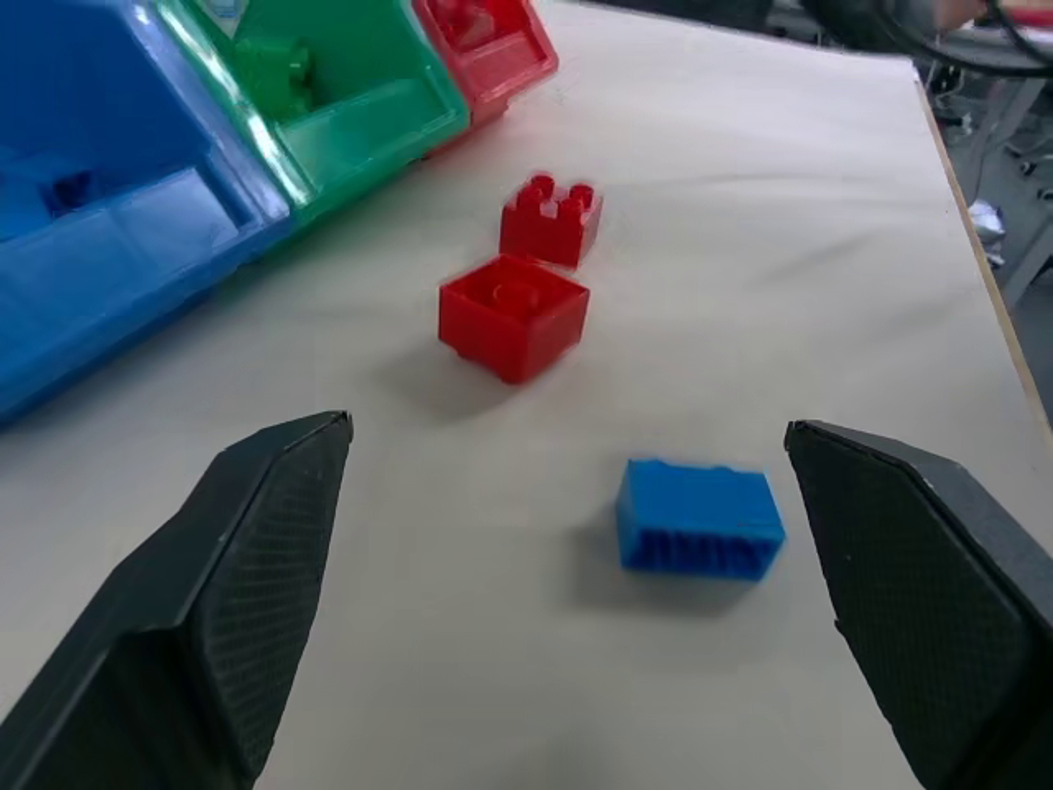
Which way, left or right, is the wrong direction to pan the camera to centre the blue block at pixel (688, 519)?
Left.

If a pan meant to centre the blue bin at pixel (137, 198) went the right way but far too far, which edge of the view would the blue bin at pixel (137, 198) drift toward, left or right?
Right.

